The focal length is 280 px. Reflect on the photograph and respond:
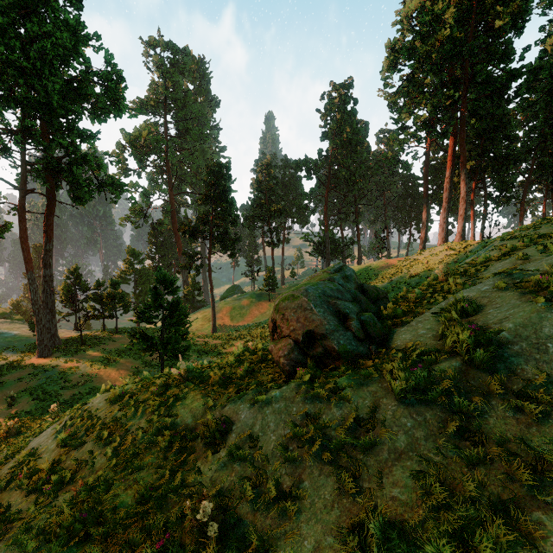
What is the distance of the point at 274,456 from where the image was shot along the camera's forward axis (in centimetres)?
483

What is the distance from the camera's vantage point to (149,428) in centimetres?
654

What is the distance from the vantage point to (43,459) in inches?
280

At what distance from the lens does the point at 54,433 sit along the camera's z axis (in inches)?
313

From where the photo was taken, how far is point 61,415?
10.6 m

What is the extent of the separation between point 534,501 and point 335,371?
3.33m

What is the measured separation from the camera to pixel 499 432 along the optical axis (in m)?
3.77

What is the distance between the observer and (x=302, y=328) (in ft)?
23.4

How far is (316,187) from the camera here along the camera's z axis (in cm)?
5959

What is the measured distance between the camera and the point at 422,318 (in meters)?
7.32

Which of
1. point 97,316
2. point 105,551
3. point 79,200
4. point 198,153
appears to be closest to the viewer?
point 105,551

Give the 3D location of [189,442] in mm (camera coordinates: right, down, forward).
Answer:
(-1848, 3539, 5883)

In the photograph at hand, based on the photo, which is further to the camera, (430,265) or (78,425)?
(430,265)

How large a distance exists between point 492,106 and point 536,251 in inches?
1152

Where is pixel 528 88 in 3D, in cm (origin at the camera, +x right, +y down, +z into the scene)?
(2376, -1772, 2608)

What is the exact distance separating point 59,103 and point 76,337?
2307cm

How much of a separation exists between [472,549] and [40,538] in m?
6.08

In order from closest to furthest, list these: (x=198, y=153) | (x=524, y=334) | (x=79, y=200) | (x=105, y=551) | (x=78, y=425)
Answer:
(x=105, y=551) → (x=524, y=334) → (x=78, y=425) → (x=79, y=200) → (x=198, y=153)

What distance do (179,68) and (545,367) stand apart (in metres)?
74.2

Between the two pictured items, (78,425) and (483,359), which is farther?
(78,425)

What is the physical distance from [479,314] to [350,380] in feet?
11.0

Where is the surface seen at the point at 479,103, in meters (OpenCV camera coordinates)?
(20.83, -17.81, 28.42)

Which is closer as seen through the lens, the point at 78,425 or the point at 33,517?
the point at 33,517
